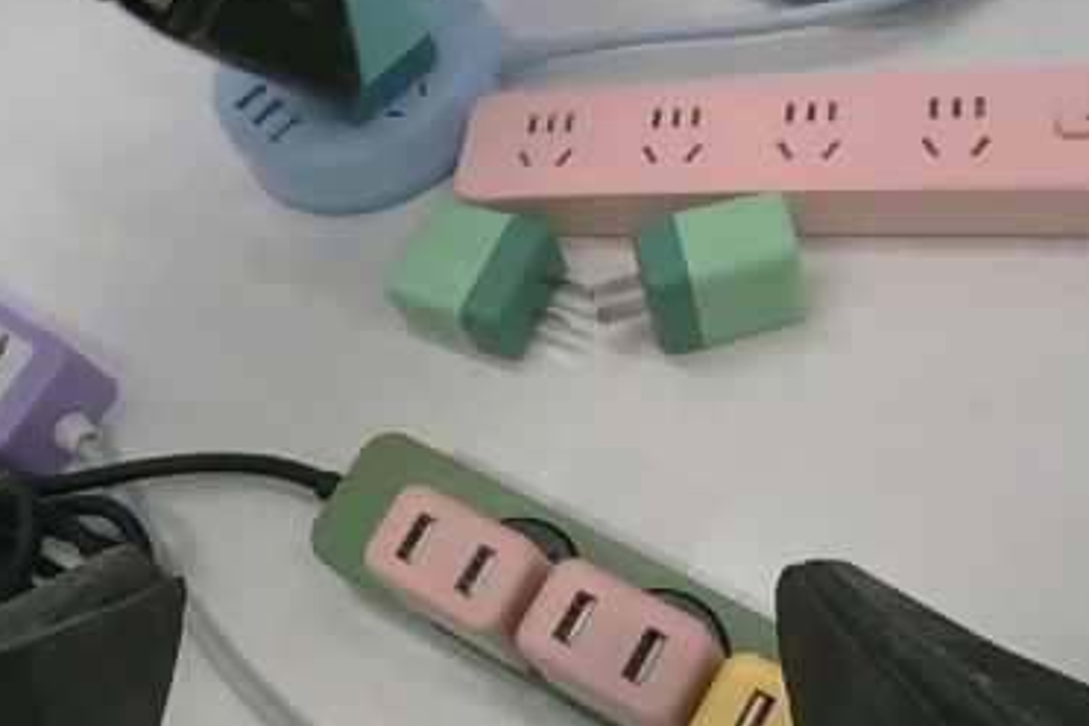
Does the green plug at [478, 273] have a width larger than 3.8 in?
No
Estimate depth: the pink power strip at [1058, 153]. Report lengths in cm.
32.2 cm
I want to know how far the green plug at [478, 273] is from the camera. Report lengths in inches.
14.3 in
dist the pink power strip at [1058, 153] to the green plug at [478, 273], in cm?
17.1 cm
